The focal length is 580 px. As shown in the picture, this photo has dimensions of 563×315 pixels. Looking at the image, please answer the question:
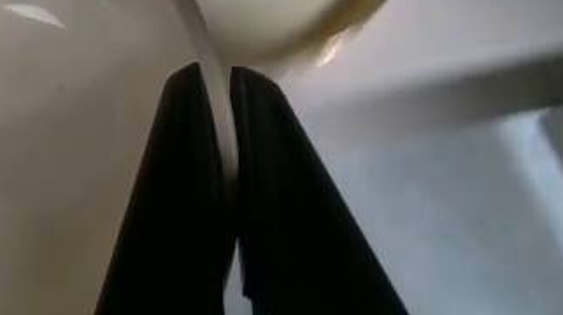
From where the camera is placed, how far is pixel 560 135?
500 millimetres

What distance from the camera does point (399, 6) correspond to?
254 millimetres

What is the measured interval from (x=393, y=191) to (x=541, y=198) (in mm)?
142

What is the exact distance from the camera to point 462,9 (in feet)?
0.826

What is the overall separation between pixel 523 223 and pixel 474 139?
0.096m

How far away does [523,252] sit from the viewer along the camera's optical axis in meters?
0.644

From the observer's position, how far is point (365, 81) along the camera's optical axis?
25.3 centimetres

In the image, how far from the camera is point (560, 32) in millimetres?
249

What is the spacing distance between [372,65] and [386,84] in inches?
0.40

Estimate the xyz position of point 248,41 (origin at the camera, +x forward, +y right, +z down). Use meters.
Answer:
(0.261, -0.016, -0.053)

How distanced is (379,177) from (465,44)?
16.66 inches

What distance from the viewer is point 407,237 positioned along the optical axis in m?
0.658

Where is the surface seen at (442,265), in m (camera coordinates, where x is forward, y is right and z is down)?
(0.651, 0.163, 0.110)

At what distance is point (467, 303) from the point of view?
2.116ft

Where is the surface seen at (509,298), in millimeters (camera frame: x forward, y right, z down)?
(641, 223, 139)

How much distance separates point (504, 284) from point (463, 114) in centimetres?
20.0

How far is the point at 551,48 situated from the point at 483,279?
440mm

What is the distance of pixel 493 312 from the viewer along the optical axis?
64.1cm
